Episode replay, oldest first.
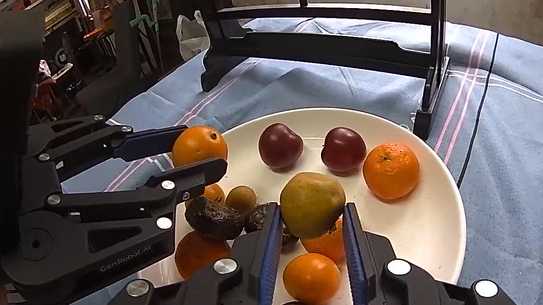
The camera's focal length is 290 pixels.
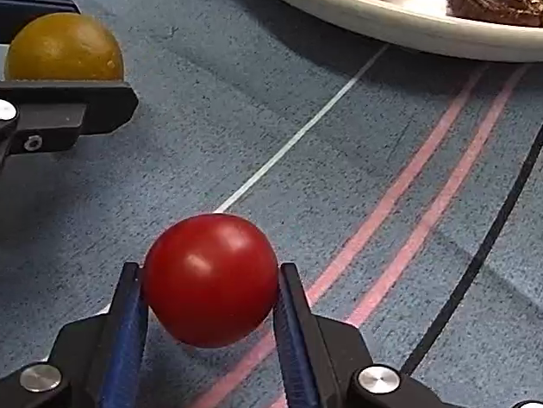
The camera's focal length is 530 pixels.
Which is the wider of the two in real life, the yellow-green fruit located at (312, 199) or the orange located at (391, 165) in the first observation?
the orange

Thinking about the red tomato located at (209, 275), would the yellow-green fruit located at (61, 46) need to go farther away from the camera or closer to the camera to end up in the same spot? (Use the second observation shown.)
closer

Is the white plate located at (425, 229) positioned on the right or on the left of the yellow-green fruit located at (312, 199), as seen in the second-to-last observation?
right

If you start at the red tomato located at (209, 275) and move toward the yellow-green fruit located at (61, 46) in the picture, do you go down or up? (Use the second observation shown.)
up

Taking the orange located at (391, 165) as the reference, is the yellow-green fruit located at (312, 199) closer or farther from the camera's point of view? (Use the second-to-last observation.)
closer

